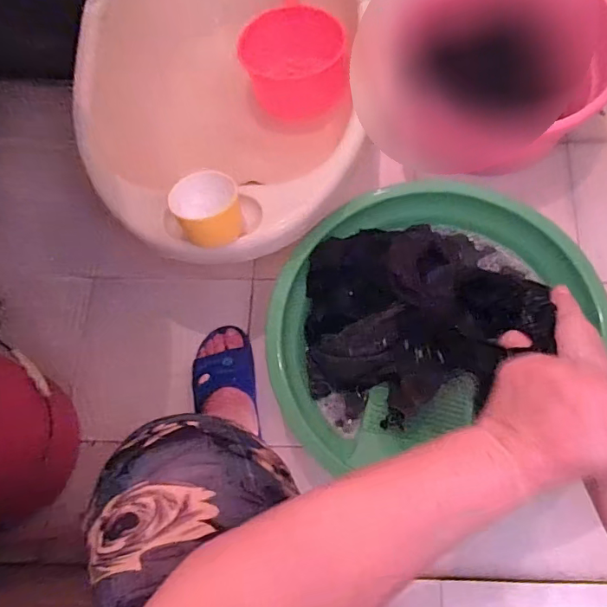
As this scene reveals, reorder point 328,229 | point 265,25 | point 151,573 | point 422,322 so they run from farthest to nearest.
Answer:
1. point 265,25
2. point 328,229
3. point 422,322
4. point 151,573

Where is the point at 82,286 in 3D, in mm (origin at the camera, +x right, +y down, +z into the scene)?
(-402, -26, 949)

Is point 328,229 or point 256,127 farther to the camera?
point 256,127

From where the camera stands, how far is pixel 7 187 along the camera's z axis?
3.402ft

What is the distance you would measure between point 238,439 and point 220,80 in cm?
72.9

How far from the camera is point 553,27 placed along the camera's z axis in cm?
85.0

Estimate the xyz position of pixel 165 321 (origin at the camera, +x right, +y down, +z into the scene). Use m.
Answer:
(-0.242, 0.038, 0.901)

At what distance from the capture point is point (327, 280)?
733 mm

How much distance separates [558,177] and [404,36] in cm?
39.4

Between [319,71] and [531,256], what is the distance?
52.8 cm

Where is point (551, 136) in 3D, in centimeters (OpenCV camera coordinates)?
(48.8, -32.3, 92.9)

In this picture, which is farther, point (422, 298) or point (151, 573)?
point (422, 298)

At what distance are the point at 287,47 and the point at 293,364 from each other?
0.590m

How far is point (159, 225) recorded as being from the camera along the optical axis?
0.719 metres

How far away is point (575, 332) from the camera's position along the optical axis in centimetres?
39.0

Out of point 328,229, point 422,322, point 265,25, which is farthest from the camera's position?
point 265,25

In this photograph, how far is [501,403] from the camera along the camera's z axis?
0.342 metres

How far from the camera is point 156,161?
832 mm

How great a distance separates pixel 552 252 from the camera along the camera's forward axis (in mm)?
704

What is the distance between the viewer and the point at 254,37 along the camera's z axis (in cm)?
90.2

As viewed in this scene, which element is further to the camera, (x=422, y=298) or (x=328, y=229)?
(x=328, y=229)

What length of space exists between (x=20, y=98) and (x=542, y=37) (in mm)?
1013

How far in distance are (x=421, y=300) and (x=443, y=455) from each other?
363 millimetres
